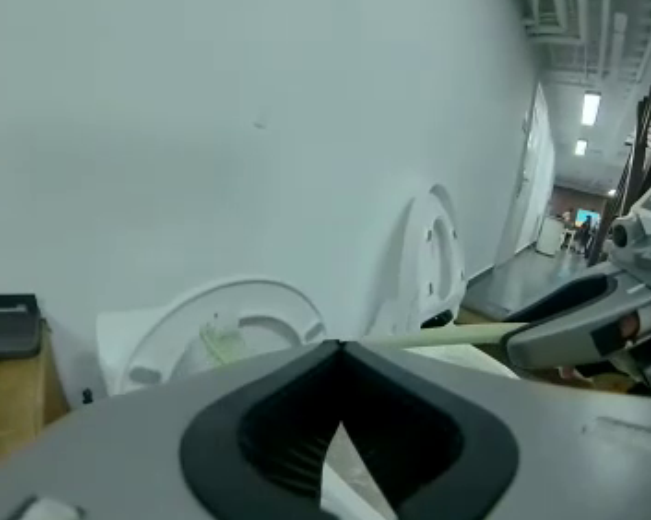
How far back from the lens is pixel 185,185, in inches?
18.3
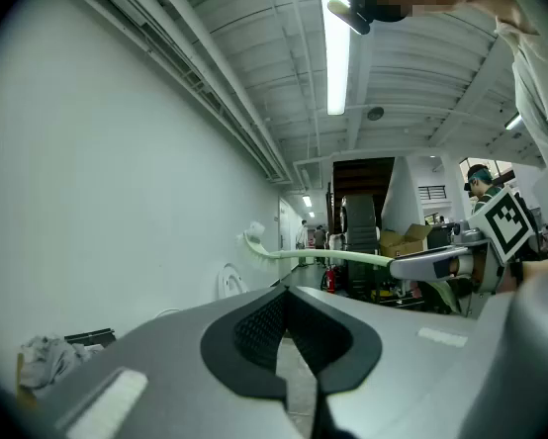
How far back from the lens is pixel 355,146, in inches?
84.6
